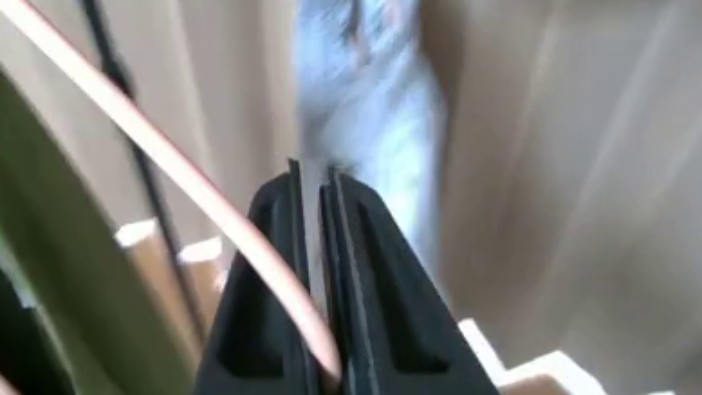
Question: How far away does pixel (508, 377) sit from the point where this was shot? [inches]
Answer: 48.3 in

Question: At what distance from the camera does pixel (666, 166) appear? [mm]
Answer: 772 mm

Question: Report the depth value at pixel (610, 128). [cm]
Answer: 75.6 cm

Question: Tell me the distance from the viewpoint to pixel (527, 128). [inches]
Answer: 31.2 in

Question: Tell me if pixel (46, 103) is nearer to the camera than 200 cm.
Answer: yes

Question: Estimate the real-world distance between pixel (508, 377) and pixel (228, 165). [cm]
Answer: 71.2 cm

